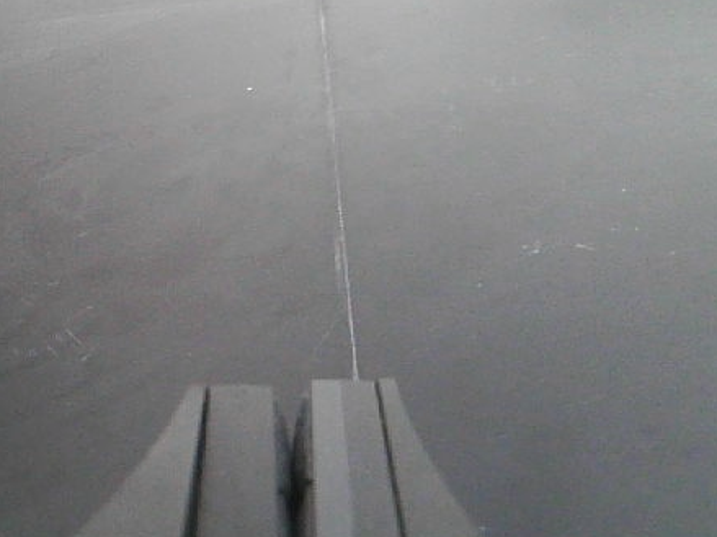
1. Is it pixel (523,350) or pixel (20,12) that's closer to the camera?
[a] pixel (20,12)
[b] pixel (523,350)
b
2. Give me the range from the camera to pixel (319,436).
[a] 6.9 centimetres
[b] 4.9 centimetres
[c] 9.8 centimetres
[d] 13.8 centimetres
c
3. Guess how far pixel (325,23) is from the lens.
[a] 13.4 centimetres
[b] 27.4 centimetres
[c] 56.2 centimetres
c
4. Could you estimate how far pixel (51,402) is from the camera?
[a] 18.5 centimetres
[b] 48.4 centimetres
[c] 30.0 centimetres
c
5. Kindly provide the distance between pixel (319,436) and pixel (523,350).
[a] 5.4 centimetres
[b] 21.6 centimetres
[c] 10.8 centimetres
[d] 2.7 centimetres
b
